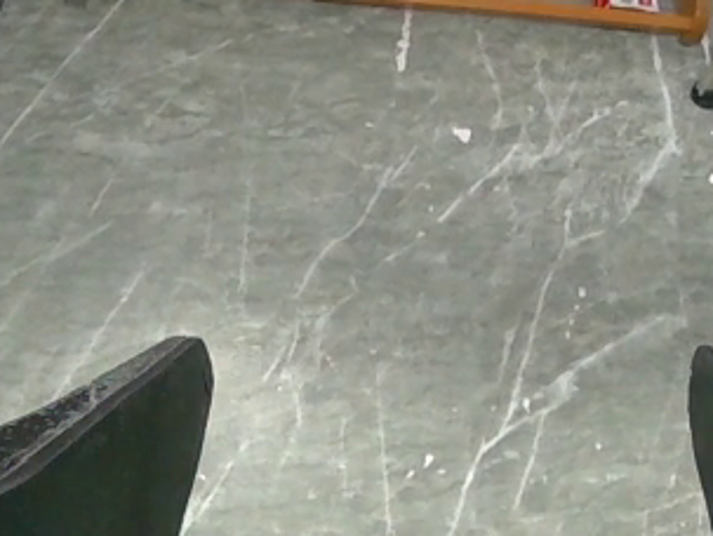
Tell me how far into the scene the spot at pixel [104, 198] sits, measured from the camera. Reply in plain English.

Depth: 59.5 cm.

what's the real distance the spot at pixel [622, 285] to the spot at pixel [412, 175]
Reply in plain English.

Approximately 15.4 cm.

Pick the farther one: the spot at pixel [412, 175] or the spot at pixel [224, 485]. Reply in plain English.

The spot at pixel [412, 175] is further away.

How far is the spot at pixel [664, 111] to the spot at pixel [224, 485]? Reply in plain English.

38.7 cm or so.

